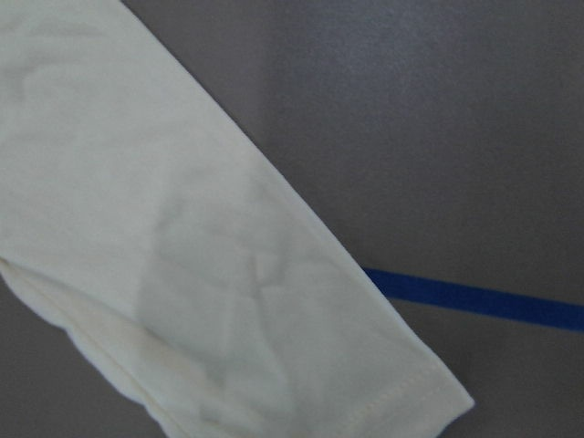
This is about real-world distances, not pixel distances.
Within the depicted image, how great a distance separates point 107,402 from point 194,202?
0.298 ft

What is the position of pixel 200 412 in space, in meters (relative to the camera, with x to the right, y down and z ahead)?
(-0.038, 0.079, 0.171)

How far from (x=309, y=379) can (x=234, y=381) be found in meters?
0.031

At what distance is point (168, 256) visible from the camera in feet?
0.567

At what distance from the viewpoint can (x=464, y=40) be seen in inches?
6.48

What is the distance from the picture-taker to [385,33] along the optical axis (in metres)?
0.167

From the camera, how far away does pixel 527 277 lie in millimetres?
162

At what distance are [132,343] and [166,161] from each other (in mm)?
76

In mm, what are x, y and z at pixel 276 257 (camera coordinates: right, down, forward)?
(-7, 16, 169)

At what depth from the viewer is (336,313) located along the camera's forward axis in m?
0.167

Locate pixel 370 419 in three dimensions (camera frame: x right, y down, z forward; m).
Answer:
(0.031, 0.079, 0.166)

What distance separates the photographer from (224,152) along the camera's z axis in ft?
0.563

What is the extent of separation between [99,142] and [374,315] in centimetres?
13.3

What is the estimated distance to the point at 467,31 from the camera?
0.165m

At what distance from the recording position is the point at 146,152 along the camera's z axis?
17.4 cm

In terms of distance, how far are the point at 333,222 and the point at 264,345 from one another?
57 mm

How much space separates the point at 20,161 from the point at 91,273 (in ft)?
0.187

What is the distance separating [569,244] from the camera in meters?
0.161
